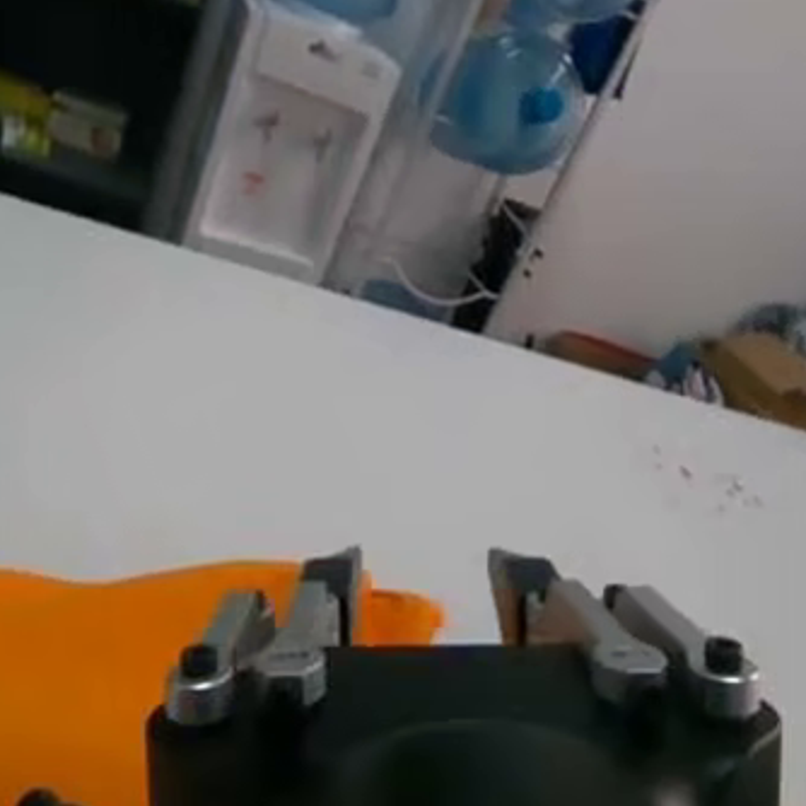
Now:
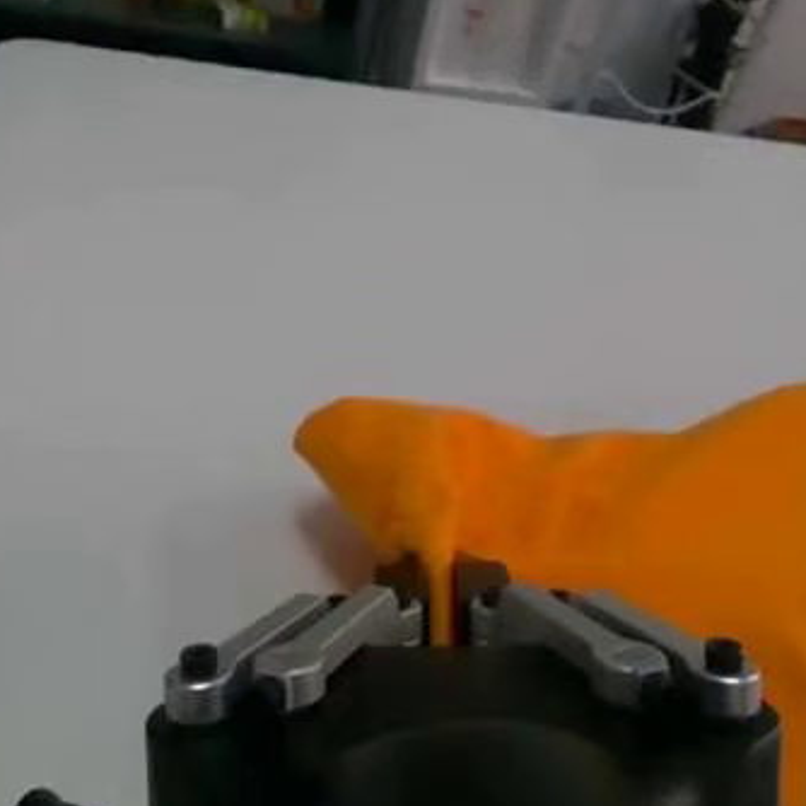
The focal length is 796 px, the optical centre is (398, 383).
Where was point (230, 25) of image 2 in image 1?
[10, 142]
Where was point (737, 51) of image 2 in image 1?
[518, 261]
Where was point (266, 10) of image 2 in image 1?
[53, 137]
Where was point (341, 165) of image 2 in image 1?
out of view
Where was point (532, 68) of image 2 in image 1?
[311, 238]
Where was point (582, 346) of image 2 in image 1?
out of view
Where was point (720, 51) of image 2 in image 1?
[504, 260]
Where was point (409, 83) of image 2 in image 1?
[184, 231]
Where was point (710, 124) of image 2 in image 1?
[489, 322]
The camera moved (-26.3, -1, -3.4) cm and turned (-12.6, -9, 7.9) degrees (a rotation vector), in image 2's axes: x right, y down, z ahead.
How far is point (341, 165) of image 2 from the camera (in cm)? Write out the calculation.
Match in image 1: out of view, so can't triangulate
Depth by eye ≈ 48.2 cm
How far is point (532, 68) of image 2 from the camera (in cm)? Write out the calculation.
Match in image 1: (311, 238)
Lens distortion: small
Without the rotation = (311, 238) rotated by (12.6, 9, -7.9) degrees = (402, 54)
Parallax in x = 402 - 532 = -130 px
Pixels from centre = 402 - 398 = 4 px
Depth = (focal length × move right - pixels from centre × move ahead) / parallax = (796 × (-26.3) - 4 × (-3.4)) / (-130) = (-20934.8 - (-13.6)) / (-130) = -20921.2 / (-130) = 160.9 cm
